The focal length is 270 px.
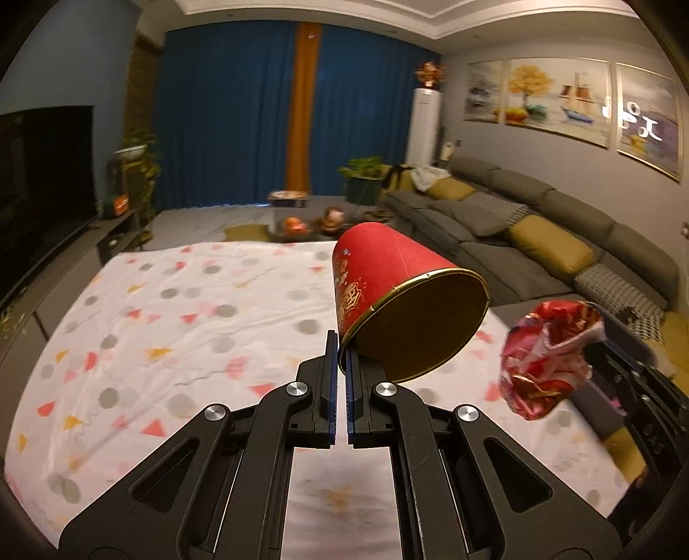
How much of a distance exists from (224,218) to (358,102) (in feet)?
6.875

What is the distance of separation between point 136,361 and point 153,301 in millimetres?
133

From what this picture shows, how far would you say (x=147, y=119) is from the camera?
196.1cm

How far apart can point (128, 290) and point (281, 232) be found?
84.4cm

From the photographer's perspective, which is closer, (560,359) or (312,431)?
(312,431)

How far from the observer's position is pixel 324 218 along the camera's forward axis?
1385mm

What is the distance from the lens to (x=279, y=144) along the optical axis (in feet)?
9.021

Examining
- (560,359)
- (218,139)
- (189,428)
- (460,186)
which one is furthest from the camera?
(218,139)

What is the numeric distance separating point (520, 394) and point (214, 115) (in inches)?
131.02

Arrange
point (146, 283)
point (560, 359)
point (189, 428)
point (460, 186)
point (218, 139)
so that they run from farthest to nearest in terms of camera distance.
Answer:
point (218, 139), point (460, 186), point (146, 283), point (560, 359), point (189, 428)

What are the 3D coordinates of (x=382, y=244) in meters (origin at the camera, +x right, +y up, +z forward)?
(0.021, 0.015, 0.133)

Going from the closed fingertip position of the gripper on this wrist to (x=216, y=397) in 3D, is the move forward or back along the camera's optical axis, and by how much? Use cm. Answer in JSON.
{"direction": "forward", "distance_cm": 10.4}

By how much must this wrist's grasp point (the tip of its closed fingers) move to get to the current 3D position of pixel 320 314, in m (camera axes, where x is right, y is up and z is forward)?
(-0.032, -0.023, 0.253)

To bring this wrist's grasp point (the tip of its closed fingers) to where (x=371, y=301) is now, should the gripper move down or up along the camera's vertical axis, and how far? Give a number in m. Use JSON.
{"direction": "up", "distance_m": 0.024}

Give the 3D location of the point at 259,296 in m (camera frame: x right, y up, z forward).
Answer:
(-0.131, -0.034, 0.405)

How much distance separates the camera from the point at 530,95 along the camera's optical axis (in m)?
1.534

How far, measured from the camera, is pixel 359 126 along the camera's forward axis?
2.882 meters

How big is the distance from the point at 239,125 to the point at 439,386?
10.401 ft

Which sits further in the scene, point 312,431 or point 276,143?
point 276,143

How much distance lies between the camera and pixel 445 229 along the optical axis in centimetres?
172.0

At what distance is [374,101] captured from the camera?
2.760 metres

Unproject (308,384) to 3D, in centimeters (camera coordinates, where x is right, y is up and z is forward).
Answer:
(-1.1, -3.6, 8.1)

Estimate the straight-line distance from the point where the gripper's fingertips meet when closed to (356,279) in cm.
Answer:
3.5

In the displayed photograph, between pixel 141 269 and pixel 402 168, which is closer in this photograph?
pixel 141 269

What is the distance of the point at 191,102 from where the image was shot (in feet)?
7.160

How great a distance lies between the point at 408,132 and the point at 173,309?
11.582 feet

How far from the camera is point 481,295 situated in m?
0.115
